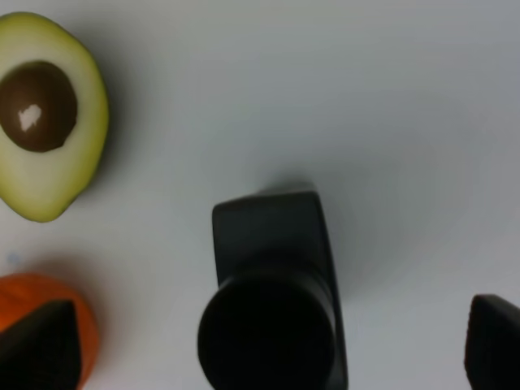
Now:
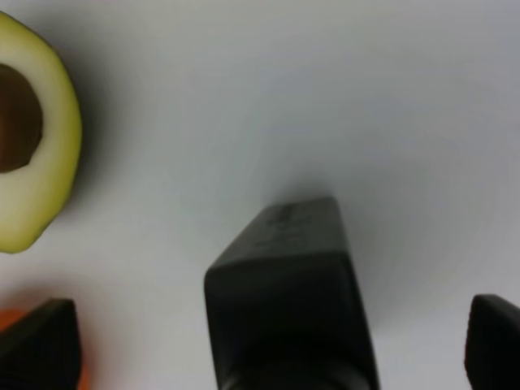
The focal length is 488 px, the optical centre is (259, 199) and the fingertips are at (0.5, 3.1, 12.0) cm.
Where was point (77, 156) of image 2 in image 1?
[103, 142]
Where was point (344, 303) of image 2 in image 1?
[311, 226]
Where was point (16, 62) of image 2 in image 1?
[60, 61]
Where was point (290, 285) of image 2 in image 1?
[274, 213]
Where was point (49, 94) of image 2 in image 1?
[84, 88]
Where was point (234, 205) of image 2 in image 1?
[230, 191]
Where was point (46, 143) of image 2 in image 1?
[78, 129]
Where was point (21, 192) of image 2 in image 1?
[54, 170]
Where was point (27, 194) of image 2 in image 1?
[59, 171]
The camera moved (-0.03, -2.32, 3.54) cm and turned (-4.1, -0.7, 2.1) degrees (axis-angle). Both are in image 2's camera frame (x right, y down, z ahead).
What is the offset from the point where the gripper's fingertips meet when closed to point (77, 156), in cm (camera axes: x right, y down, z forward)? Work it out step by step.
In image 1: (103, 142)
Lens distortion: small
Corrected for the turn = (103, 142) rotated by (4.1, 0.7, -2.1) degrees = (105, 112)
Parallax in y = 112 - 156 = -44 px
Pixels from centre = 112 - 199 = -87 px
Depth = (focal length · move down - pixels from centre · move ahead) / parallax = (488 · (-2.32) - (-87) · 3.54) / (-44) = (-1132.16 - (-307.98)) / (-44) = -824.18 / (-44) = 18.7 cm
Right of the camera = (x - centre x) · depth / focal length = (77 - 259) · 18.7 / 488 = -7.0 cm
Down from the camera = (y - centre y) · depth / focal length = (156 - 199) · 18.7 / 488 = -1.6 cm
From the fingertips = (right, down, depth) - fingertips = (-7.0, -1.6, 18.7) - (0.5, 3.1, 12.0) = (-7.5, -4.7, 6.7) cm
If I closed now, would that point be between the fingertips? no
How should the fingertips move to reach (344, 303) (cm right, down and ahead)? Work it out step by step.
In image 1: (311, 226)
Lens distortion: small
Corrected for the turn = (311, 226) rotated by (4.1, 0.7, -2.1) degrees = (317, 189)
Parallax in y = 189 - 303 = -114 px
Pixels from centre = 189 - 199 = -10 px
Depth = (focal length · move down - pixels from centre · move ahead) / parallax = (488 · (-2.32) - (-10) · 3.54) / (-114) = (-1132.16 - (-35.4)) / (-114) = -1096.76 / (-114) = 9.6 cm
Right of the camera = (x - centre x) · depth / focal length = (344 - 259) · 9.6 / 488 = 1.7 cm
Down from the camera = (y - centre y) · depth / focal length = (303 - 199) · 9.6 / 488 = 2.0 cm
From the fingertips = (right, down, depth) - fingertips = (1.7, 2.0, 9.6) - (0.5, 3.1, 12.0) = (1.2, -1.1, -2.4) cm
If I closed now, would that point be between the fingertips? no
